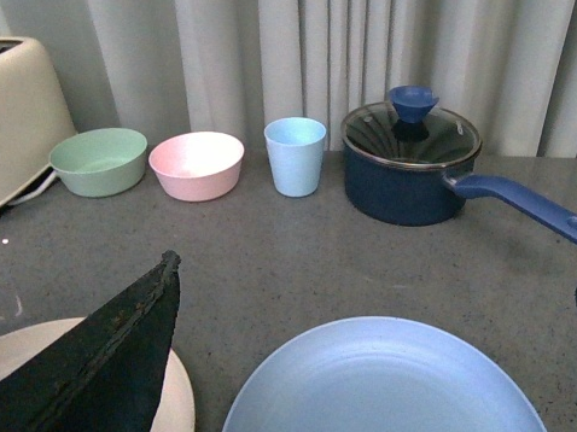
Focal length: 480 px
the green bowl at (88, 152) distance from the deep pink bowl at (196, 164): 15 cm.
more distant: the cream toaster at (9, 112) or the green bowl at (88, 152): The green bowl.
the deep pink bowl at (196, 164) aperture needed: 11 cm.
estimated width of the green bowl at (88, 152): 11 cm.
